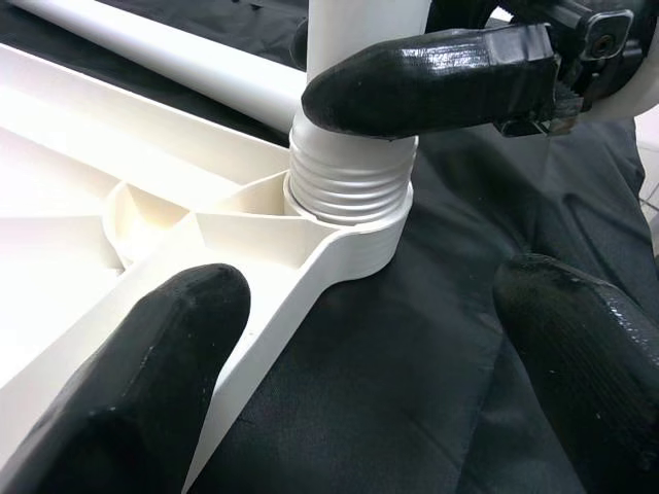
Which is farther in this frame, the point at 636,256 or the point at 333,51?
the point at 636,256

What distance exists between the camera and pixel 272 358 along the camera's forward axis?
141 mm

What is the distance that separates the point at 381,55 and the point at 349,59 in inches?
0.46

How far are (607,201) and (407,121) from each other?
0.206 meters

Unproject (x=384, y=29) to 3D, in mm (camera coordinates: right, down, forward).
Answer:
(13, -61, 117)

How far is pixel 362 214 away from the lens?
0.164 metres

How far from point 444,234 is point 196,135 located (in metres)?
0.141

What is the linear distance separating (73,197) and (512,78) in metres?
0.191

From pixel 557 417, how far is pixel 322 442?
3.61 inches

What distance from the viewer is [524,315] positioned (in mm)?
85

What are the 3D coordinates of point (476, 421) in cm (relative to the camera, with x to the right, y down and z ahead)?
(5.1, 6.5, 15.4)

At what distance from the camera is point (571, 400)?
0.225ft

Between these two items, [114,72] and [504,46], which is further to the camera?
[114,72]

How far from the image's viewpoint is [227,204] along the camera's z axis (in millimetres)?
168

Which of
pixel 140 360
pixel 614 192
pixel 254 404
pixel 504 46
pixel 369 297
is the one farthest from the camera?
pixel 614 192

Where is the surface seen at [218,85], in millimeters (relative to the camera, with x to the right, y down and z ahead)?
(-70, -96, 249)

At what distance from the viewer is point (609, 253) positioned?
0.229 m

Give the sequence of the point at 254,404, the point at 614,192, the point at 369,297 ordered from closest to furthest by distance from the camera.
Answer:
the point at 254,404 → the point at 369,297 → the point at 614,192

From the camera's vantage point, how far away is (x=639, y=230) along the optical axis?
0.241 m

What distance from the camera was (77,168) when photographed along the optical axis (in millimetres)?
193

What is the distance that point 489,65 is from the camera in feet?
0.338

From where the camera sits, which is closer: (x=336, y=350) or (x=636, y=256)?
(x=336, y=350)

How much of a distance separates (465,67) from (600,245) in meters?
0.179
